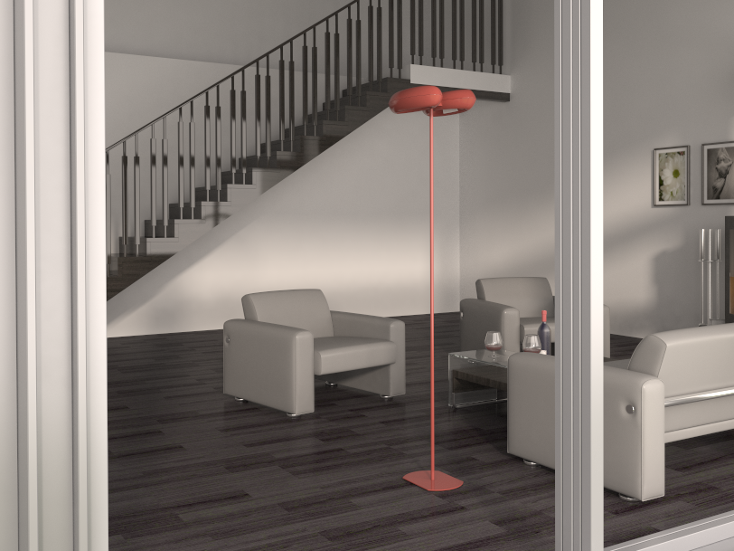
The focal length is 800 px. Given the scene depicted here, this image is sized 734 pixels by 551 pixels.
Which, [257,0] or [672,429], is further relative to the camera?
[257,0]

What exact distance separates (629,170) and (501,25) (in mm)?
2608

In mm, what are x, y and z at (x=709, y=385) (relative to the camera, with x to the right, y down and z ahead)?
(1554, 498, 3742)

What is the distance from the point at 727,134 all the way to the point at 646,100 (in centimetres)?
99

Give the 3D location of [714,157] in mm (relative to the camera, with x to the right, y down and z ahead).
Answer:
(3235, -1099, 7552)

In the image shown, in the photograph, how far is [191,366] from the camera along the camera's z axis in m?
6.68

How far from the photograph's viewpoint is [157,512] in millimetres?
3336

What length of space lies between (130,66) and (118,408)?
14.8ft

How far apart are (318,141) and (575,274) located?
20.3 feet

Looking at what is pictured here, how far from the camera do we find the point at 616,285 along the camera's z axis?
8622 millimetres

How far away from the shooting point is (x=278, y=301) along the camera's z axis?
5.57 m

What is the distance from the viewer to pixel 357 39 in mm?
8668

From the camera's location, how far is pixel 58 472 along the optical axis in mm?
1695

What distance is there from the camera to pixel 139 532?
10.2 ft

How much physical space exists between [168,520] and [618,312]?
640cm

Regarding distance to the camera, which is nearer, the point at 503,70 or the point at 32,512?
the point at 32,512

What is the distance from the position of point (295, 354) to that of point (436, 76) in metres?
5.33

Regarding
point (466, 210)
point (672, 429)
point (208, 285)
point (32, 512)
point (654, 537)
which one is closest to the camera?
point (32, 512)

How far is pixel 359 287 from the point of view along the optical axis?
32.8ft

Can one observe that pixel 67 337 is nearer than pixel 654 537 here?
Yes

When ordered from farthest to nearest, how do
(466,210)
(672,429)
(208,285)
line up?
(466,210) → (208,285) → (672,429)

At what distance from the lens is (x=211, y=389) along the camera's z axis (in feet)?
19.0

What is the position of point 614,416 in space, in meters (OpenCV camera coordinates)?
(1.06, 0.60, 3.51)
